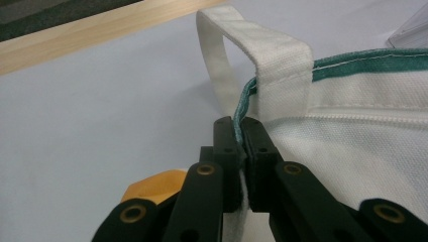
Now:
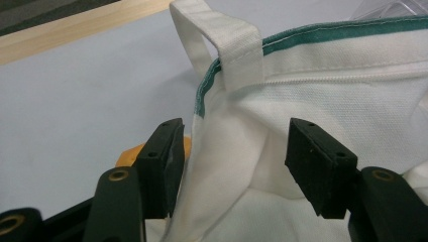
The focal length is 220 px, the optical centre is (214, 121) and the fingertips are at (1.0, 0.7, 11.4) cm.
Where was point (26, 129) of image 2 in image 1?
[29, 147]
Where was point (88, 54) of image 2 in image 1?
[99, 63]
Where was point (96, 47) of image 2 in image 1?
[108, 56]
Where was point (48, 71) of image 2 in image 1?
[56, 81]
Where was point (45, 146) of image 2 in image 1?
[49, 167]
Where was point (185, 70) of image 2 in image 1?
[201, 82]
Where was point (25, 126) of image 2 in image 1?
[29, 143]
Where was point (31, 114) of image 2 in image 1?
[35, 130]
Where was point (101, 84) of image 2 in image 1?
[110, 96]
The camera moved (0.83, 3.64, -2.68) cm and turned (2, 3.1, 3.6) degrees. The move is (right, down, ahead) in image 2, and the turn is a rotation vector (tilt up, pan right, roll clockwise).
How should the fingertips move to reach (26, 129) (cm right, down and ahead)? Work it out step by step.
In image 1: (29, 147)
Lens distortion: small
Without the rotation = (29, 147) rotated by (-2, -3.1, -3.6) degrees = (9, 169)
Shift in y = 169 - 129 = 40 px
Pixels from centre = 169 - 121 = 48 px
Depth = (focal length × move down - pixels from centre × move ahead) / shift = (220 × 3.64 - 48 × (-2.68)) / 40 = (800.8 - (-128.64)) / 40 = 929.44 / 40 = 23.2 cm
Right of the camera ≈ -20.0 cm
Down from the camera ≈ 0.9 cm
From the fingertips = (right, down, depth) - fingertips = (-20.0, 0.9, 23.2) - (1.0, 0.7, 11.4) = (-21.0, 0.2, 11.8) cm
Between the fingers? no
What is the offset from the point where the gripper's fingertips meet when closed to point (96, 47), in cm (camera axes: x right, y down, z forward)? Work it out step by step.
In image 1: (108, 56)
Lens distortion: small
Without the rotation = (108, 56) rotated by (-2, -3.1, -3.6) degrees = (90, 70)
Shift in y = 70 - 47 = 23 px
Pixels from centre = 70 - 121 = -51 px
Depth = (focal length × move down - pixels from centre × move ahead) / shift = (220 × 3.64 - (-51) × (-2.68)) / 23 = (800.8 - 136.68) / 23 = 664.12 / 23 = 28.9 cm
Right of the camera = (x - centre x) × depth / focal length = (96 - 214) × 28.9 / 220 = -15.5 cm
Down from the camera = (y - centre y) × depth / focal length = (47 - 121) × 28.9 / 220 = -9.7 cm
From the fingertips = (right, down, depth) - fingertips = (-15.5, -9.7, 28.9) - (1.0, 0.7, 11.4) = (-16.5, -10.4, 17.5) cm
Between the fingers? no
